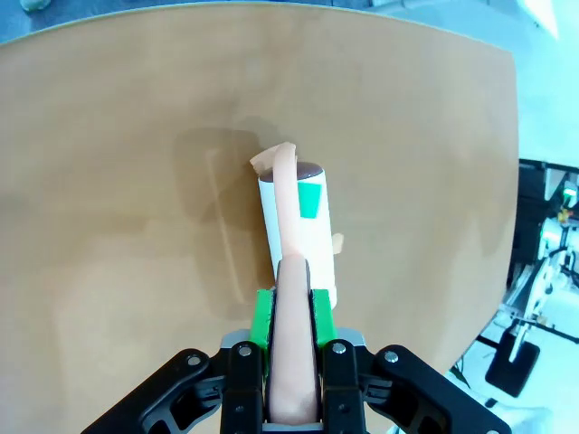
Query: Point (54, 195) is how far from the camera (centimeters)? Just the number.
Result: 14.2
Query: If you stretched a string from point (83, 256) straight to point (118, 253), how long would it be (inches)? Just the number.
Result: 0.8
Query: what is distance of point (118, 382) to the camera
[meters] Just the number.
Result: 0.181
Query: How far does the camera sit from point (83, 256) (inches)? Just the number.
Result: 6.2
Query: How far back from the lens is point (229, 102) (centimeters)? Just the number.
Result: 19.1
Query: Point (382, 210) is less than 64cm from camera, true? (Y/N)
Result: Y
